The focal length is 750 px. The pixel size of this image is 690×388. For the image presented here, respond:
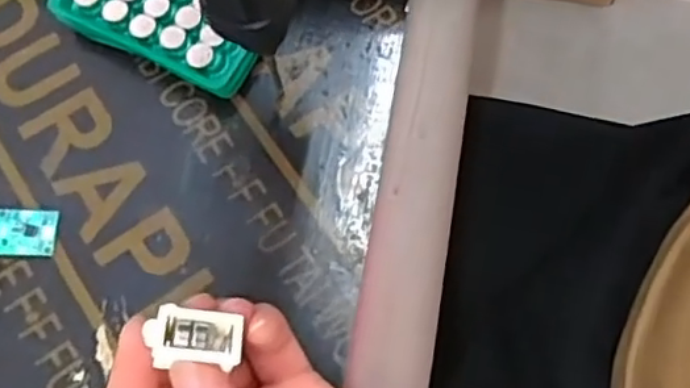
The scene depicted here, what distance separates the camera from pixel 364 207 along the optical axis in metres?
0.328

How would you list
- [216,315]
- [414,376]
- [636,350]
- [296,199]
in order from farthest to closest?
[636,350] > [296,199] > [414,376] > [216,315]

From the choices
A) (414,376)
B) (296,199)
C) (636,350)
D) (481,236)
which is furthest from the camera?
(481,236)

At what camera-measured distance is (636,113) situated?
548mm

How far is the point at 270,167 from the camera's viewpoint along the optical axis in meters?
0.337

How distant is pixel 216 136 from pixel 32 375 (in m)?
0.121

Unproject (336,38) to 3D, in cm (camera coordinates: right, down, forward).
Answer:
(-0.4, -7.5, 35.4)

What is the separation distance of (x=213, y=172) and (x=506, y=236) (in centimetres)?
20.5

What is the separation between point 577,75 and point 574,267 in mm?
168

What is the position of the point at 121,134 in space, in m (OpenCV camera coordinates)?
(-0.100, -0.027, 0.344)

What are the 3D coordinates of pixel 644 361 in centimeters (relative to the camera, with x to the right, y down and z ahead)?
(15.3, 8.5, 37.9)

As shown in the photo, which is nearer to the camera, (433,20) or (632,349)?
(433,20)

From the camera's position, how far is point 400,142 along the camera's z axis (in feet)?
1.080

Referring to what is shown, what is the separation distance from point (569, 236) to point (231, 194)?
22.5 centimetres

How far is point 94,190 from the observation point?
0.335 metres

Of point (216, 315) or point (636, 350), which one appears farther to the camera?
point (636, 350)

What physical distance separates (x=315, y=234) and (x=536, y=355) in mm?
193

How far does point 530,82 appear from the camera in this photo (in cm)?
56.5

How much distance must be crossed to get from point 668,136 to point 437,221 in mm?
279

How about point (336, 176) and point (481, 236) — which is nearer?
point (336, 176)

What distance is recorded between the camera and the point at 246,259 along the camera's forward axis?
12.82 inches

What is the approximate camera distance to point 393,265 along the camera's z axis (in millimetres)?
312

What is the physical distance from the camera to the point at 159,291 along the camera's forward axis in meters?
0.321
